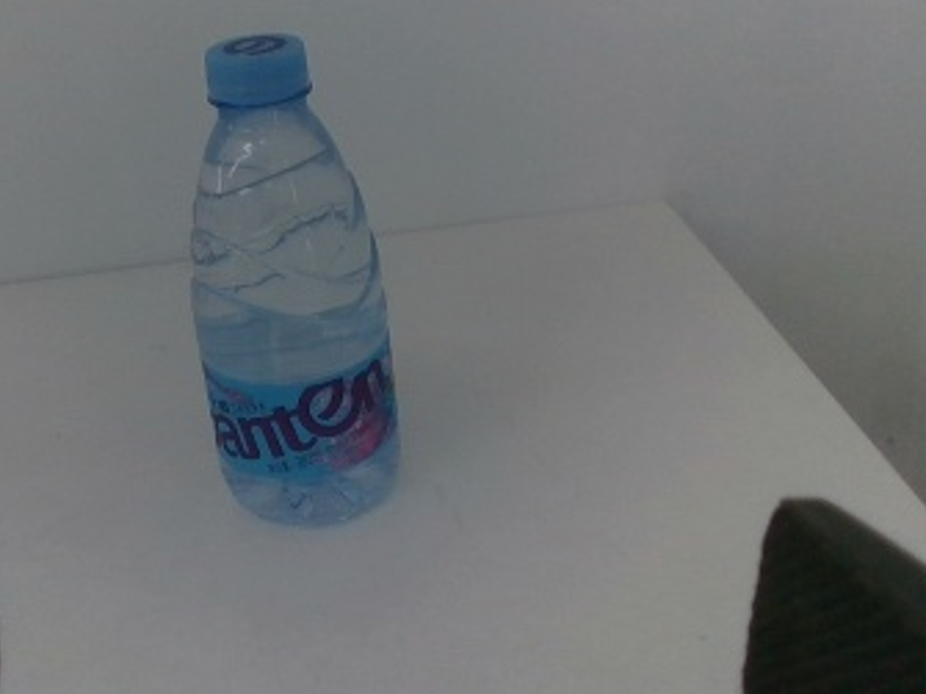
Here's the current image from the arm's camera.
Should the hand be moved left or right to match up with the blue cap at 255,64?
Left for the blue cap at 255,64.
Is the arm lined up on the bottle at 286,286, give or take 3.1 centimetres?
no
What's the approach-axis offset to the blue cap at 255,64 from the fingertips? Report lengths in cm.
The blue cap at 255,64 is 27.1 centimetres ahead.
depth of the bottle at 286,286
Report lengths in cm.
Depth: 39.4 centimetres.
